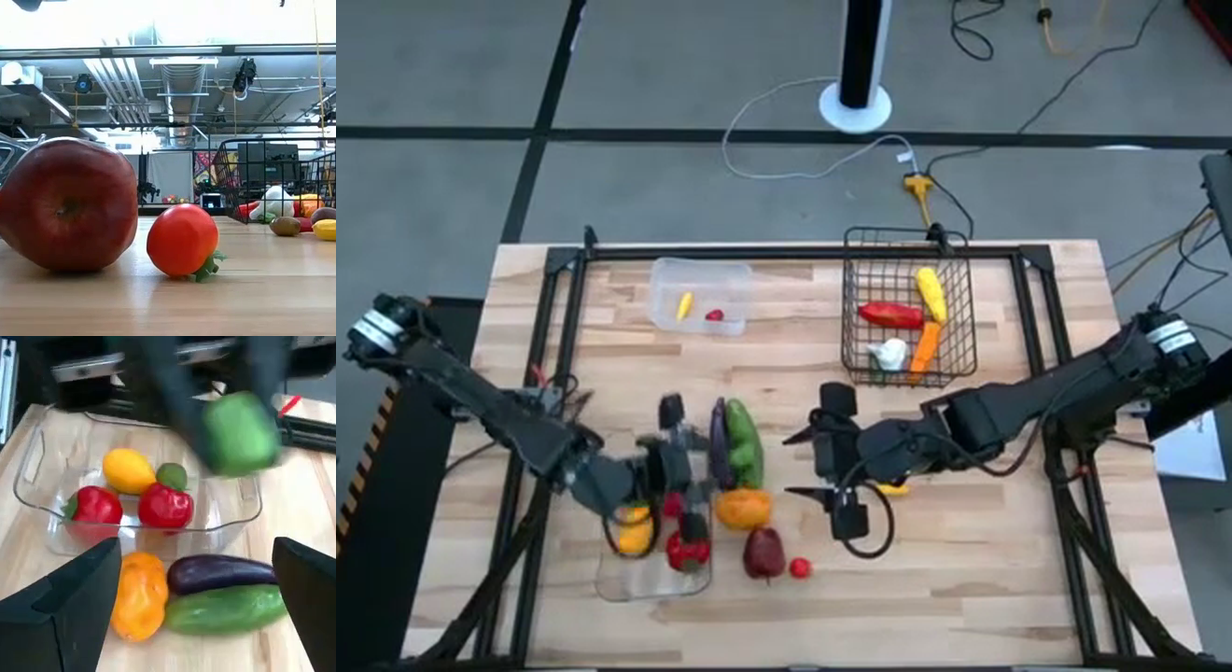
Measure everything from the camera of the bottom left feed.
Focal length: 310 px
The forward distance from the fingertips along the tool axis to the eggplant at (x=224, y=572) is 20 cm.
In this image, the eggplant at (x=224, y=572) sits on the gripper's right.
